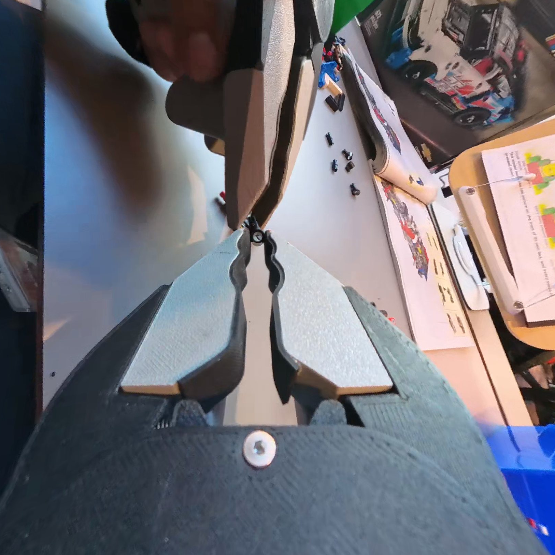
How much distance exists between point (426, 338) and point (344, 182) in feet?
0.719

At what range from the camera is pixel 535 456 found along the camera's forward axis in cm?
29.3

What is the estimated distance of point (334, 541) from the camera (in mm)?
43

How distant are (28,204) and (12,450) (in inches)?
6.30

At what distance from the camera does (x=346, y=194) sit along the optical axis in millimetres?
329

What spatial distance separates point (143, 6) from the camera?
0.126 m

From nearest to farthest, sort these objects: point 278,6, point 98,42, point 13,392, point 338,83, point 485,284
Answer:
point 278,6
point 13,392
point 98,42
point 338,83
point 485,284

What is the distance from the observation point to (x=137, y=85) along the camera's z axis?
16.8 cm

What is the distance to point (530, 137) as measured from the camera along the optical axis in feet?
1.511

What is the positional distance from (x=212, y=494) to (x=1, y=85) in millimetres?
327

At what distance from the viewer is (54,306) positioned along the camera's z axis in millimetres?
112

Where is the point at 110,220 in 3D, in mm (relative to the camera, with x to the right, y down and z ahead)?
(-88, -31, 137)

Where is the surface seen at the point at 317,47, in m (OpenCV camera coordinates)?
(0.023, -0.136, 0.154)

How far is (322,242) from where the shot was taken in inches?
10.47

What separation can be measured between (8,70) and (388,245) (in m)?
0.426

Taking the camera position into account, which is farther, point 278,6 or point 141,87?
point 141,87

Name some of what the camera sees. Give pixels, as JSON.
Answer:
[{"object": "small black pin", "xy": [256, 233]}]
